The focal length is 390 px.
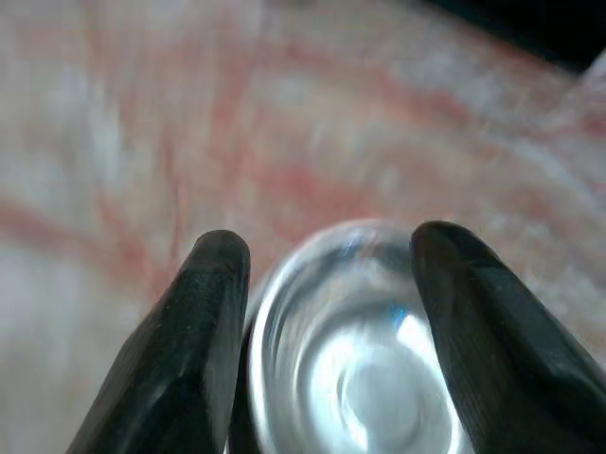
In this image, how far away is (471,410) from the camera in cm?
7.1

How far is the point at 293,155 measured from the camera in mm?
311

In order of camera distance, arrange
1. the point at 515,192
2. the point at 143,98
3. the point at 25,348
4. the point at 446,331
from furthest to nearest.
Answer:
the point at 515,192 → the point at 143,98 → the point at 25,348 → the point at 446,331

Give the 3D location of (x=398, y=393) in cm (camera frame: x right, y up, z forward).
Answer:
(4.5, -8.3, 19.3)

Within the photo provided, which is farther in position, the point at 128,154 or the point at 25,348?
the point at 128,154

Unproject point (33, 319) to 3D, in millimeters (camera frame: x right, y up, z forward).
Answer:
(-124, -41, 175)

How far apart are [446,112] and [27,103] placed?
0.405 m

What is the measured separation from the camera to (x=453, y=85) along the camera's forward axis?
51.7cm

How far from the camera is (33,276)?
18.8 centimetres

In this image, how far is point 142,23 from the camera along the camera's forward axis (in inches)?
15.50

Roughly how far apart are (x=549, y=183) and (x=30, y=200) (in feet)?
1.490

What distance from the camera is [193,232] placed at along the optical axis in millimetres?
233

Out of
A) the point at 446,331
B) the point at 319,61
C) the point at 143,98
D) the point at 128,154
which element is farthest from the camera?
the point at 319,61

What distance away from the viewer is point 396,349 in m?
0.203

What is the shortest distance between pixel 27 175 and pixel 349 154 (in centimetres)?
23.1

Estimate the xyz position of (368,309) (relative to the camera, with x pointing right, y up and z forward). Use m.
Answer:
(0.032, -0.043, 0.206)

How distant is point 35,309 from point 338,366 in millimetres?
145

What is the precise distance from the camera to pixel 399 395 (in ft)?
0.631

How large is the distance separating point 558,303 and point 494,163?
0.171 metres

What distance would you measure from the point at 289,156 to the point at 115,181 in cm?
12.8

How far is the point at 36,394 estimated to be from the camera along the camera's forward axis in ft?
0.511

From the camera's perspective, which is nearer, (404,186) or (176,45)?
(404,186)
